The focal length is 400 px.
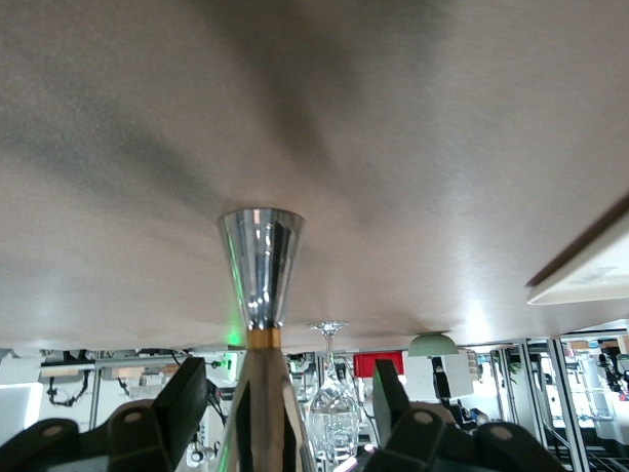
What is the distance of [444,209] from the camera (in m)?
0.18

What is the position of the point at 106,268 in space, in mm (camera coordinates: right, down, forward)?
(-129, 20, 244)

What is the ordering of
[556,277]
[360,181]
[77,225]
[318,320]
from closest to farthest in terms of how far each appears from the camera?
[360,181], [77,225], [556,277], [318,320]

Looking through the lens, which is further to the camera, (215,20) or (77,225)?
(77,225)

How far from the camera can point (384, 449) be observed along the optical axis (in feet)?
0.30

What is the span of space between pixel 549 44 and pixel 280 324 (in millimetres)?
134

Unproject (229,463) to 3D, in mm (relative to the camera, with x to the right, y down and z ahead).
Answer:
(-31, 82, 141)

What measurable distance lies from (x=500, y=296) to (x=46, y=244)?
1.391ft

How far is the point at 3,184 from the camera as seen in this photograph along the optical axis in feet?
0.44

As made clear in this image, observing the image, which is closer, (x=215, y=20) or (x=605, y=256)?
(x=215, y=20)

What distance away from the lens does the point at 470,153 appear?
13.0cm

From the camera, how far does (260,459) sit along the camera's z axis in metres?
0.14

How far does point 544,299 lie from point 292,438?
0.35 m

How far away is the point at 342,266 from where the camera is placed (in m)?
0.27

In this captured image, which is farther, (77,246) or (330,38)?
(77,246)

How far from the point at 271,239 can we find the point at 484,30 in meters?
0.11

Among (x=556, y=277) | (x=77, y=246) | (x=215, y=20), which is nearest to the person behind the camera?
(x=215, y=20)

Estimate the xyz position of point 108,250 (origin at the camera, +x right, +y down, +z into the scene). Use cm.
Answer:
(-10.9, 0.8, 20.9)

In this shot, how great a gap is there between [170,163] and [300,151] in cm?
4.1

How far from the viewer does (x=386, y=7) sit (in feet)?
0.25

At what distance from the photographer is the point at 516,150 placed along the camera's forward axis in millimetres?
130

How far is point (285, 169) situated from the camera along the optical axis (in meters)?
0.13
